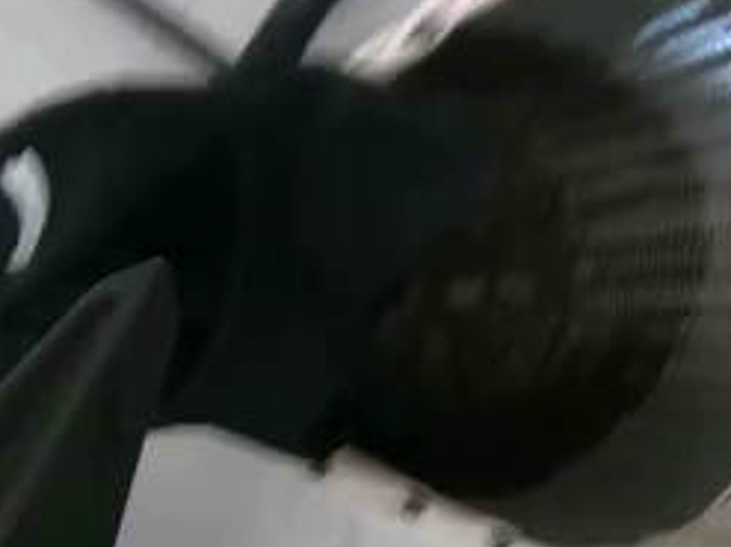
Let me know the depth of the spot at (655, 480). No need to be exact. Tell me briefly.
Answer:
558 mm, roughly.
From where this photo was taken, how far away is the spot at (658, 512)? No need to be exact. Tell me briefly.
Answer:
About 514 mm.
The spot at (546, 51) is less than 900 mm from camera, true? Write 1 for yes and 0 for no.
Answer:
1
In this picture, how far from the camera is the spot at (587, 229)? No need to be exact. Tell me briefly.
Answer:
789 mm or so.
